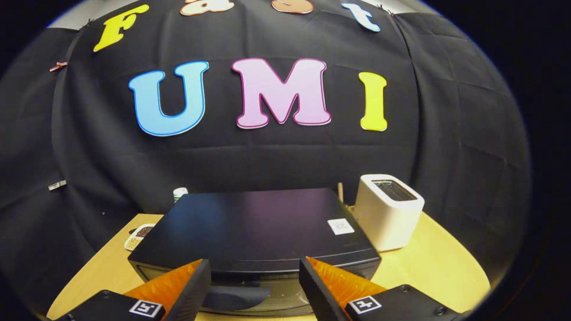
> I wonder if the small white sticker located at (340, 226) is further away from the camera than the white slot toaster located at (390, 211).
No
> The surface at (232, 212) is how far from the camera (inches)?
~11.4 in
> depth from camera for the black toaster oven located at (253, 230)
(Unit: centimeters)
~24.3 cm
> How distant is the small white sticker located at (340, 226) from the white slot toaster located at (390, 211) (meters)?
~0.212 m
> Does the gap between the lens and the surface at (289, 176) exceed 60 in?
No
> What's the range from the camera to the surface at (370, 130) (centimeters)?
~80.2 cm
